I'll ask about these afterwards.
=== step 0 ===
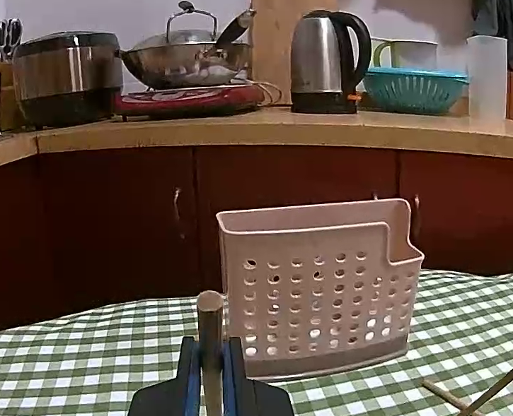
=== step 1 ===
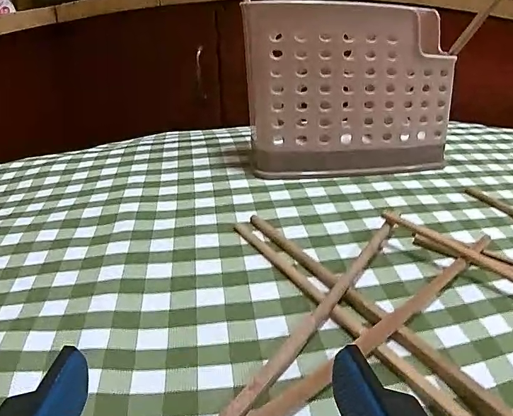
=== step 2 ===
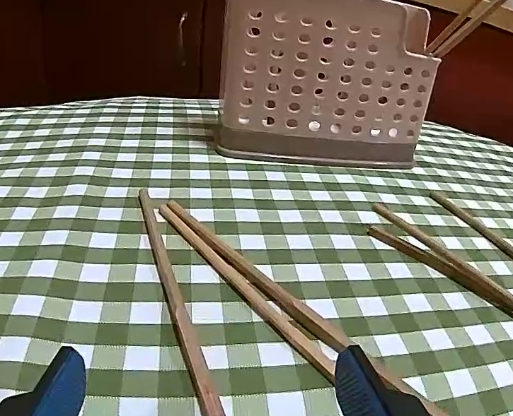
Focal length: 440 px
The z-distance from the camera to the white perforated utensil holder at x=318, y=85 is 32.6 centimeters.
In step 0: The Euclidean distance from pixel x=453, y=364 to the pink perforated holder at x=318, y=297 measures 16.5 centimeters.
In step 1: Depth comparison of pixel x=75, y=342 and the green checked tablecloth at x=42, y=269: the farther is the green checked tablecloth at x=42, y=269.
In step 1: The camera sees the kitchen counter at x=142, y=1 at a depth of 72.5 centimeters.
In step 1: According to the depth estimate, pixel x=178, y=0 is 71.1 centimeters from the camera.
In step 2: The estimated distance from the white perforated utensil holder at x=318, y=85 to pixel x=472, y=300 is 19.1 centimeters.
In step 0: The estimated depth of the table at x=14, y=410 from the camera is 30.8 centimeters.
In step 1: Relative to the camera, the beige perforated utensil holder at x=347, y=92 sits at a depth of 33.2 centimeters.
